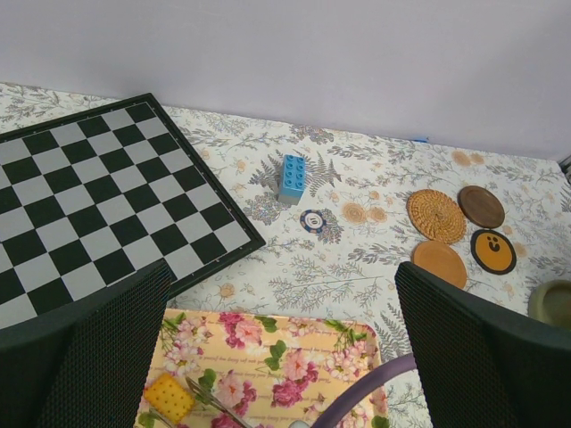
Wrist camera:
The camera's distance to point (182, 104) comes out to 64cm.
Point (160, 406) is at a depth of 39cm.
In camera coordinates, point (295, 250) has a depth of 54cm.
Seen from the camera, point (66, 263) lies at a depth of 44cm.
Point (34, 239) appears at a camera distance of 44cm.
Point (9, 191) lies at a distance from point (160, 406) of about 32cm.
Point (9, 191) sits 47cm from the camera.
